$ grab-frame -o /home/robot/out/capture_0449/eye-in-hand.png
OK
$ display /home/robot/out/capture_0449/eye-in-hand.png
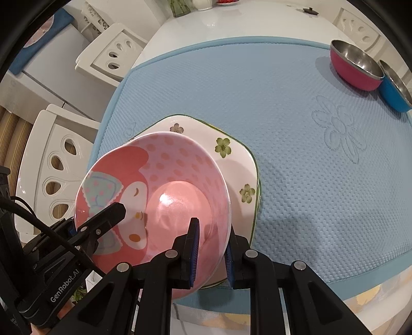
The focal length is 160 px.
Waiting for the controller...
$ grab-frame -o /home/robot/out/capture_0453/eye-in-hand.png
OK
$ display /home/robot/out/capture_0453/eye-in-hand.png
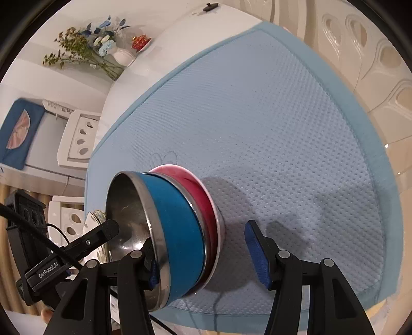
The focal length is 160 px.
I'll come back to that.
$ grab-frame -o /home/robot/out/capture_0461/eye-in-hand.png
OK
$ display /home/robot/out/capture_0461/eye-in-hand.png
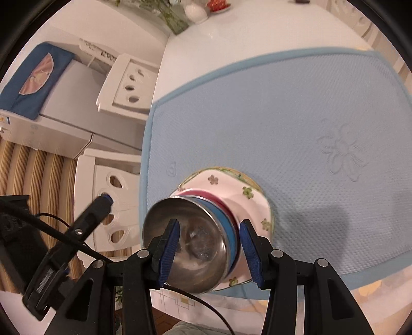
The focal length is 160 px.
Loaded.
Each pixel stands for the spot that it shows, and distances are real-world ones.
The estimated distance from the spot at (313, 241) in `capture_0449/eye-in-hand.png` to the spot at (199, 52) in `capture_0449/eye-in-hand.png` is 39 cm.
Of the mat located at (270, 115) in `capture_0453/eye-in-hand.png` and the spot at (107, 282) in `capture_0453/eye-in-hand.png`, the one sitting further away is the mat located at (270, 115) in `capture_0453/eye-in-hand.png`.
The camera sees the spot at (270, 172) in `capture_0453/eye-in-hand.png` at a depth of 15 cm.
